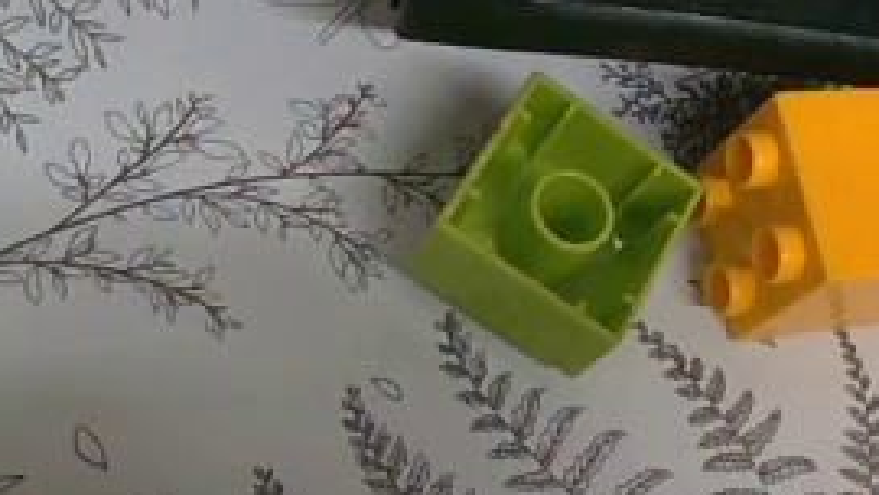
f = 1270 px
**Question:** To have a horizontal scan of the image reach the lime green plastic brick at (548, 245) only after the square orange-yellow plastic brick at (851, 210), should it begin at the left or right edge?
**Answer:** Right

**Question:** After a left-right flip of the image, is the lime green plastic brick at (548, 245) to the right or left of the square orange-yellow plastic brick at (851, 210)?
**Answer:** Right

